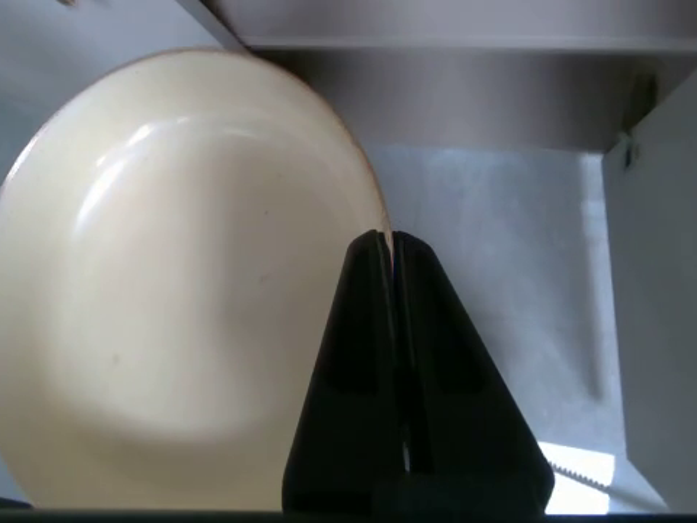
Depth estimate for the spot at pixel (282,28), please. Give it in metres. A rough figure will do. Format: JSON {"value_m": 0.41}
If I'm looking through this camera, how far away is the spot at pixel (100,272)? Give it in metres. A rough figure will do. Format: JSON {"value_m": 0.18}
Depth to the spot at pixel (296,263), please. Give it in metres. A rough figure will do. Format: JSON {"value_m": 0.17}
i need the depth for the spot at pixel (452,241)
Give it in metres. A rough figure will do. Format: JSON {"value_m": 0.78}
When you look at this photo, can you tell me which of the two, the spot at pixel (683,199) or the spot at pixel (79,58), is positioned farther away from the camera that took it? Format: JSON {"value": "spot at pixel (79,58)"}
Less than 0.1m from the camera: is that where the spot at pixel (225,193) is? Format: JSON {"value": false}
